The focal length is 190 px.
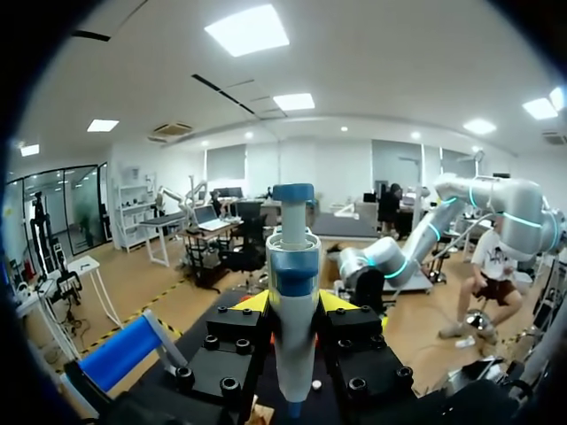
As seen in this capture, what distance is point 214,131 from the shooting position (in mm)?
3786

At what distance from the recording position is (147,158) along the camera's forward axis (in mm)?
3651

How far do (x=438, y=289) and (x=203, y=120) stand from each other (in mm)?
4932

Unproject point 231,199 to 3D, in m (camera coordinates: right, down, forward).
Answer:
(-1.810, -0.653, 5.388)

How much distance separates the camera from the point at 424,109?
215.7cm

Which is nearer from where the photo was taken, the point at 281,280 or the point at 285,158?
the point at 281,280

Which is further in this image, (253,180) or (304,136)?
(253,180)

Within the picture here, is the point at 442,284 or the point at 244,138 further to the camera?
the point at 244,138

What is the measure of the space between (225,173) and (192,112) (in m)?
3.019

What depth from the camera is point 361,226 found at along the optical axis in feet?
6.783

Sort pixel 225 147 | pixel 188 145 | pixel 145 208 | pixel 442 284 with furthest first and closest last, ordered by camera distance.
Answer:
pixel 225 147
pixel 188 145
pixel 145 208
pixel 442 284

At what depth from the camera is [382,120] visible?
300.5 centimetres

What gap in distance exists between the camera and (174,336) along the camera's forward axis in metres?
1.235

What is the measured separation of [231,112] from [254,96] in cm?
81.0

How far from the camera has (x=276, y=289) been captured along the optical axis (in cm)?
7.7

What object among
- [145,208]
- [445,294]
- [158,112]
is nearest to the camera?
[445,294]

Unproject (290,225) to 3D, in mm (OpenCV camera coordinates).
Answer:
(-1, 2, 78)

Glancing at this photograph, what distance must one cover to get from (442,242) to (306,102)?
2.978 meters

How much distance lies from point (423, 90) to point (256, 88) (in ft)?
7.705

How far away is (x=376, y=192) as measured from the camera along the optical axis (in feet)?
15.693

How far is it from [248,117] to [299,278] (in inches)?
158.65

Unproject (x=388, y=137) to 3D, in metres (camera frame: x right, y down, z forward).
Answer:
(2.557, -2.240, 4.198)

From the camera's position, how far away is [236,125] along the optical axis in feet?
12.009
